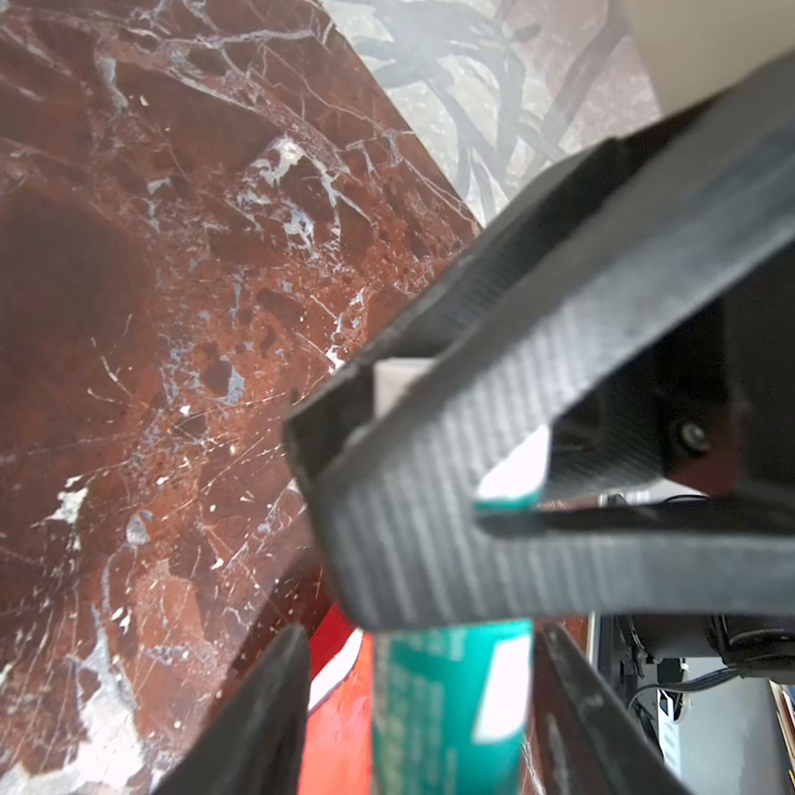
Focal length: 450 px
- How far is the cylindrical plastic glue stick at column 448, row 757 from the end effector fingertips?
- 1.5 in.
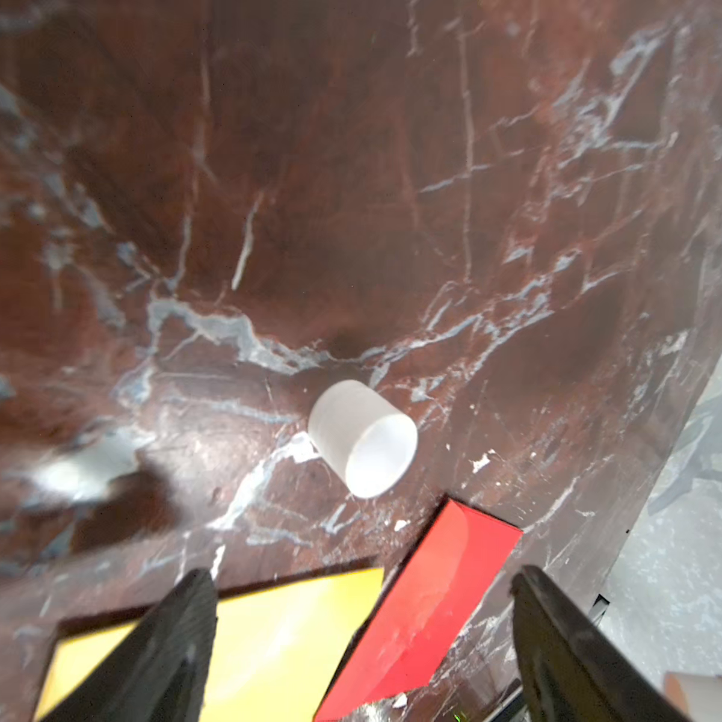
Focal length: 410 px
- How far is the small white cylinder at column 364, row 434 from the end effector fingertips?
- 1.3 in.
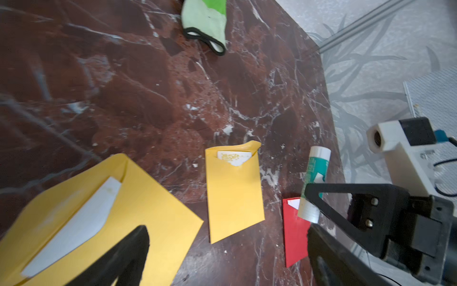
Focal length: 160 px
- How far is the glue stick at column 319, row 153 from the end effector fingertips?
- 7.1 in.
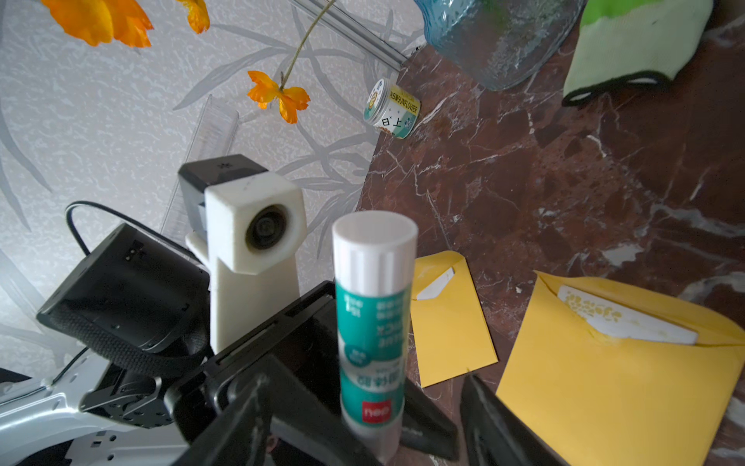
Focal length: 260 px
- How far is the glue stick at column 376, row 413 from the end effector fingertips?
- 0.4 in.
